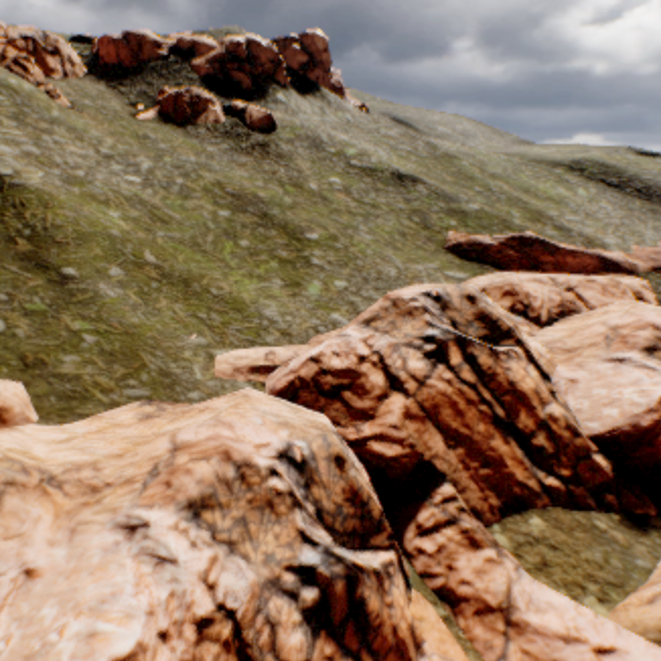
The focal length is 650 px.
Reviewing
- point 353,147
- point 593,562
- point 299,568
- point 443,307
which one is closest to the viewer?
point 299,568

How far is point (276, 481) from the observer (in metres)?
19.4

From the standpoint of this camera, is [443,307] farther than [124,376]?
Yes

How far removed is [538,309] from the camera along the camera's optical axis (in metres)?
46.8

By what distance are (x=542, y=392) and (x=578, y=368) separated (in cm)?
786

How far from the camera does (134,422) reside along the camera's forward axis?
83.4ft

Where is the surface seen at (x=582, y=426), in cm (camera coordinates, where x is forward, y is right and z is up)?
(3554, 1296, -507)

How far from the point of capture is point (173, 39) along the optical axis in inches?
3010

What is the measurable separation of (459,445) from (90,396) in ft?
55.0

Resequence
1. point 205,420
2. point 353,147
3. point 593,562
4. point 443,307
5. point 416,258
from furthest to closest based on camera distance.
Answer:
point 353,147
point 416,258
point 443,307
point 593,562
point 205,420

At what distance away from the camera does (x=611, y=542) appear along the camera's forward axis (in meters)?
30.4

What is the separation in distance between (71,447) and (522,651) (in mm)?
17521

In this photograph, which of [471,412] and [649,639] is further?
[471,412]

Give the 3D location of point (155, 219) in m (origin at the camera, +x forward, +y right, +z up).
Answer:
(45.39, -12.66, 7.89)

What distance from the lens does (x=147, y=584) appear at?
15.0 metres

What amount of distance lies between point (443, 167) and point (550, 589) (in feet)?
192

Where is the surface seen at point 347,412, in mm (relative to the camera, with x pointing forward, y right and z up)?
(29015, 636, -3662)

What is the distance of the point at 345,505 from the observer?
71.6 feet

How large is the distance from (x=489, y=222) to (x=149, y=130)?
34.0m

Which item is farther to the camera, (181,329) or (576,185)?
(576,185)

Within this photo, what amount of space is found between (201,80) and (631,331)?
52907 mm

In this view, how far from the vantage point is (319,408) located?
1129 inches

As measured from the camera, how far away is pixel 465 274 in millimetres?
54810
